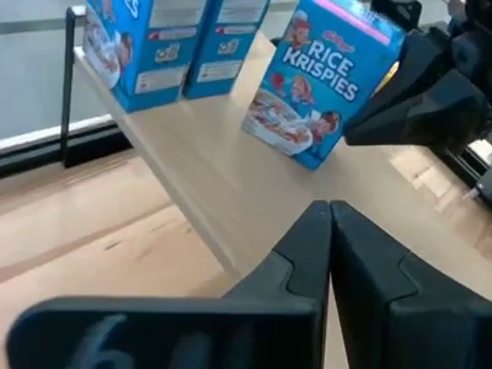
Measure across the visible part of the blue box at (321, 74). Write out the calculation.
Actual span ~ 12.6 cm
Endpoints: (277, 148), (363, 5)
Span in the image = sqrt((363 - 277)**2 + (148 - 5)**2) = 167 px
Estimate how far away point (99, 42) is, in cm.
27.9
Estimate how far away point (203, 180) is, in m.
0.27
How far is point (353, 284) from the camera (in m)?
0.08
